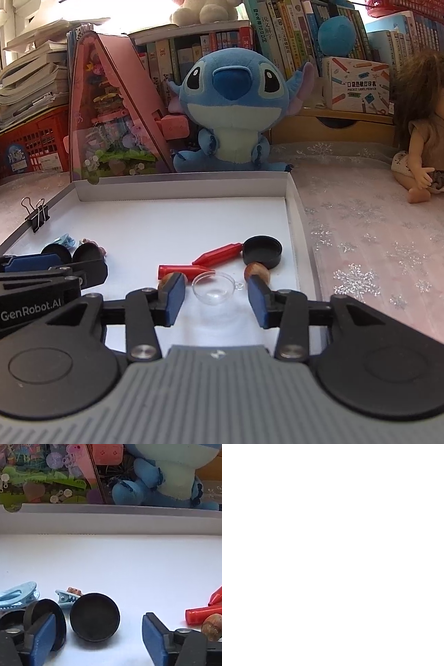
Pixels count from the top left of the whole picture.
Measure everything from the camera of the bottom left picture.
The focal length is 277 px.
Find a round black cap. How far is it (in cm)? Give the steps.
Position in the image: (95, 616)
Edge pixels: (69, 617), (119, 617)
Apparent size = 119 - 69 = 50 px
Real size: about 3.3 cm
Depth = focal length * real size / apparent size = 277 * 3.3 / 50 = 18.3 cm
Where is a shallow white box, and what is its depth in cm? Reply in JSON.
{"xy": [103, 520], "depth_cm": 29.7}
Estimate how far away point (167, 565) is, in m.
0.26
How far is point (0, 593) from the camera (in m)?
0.19
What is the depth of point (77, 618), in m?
0.18
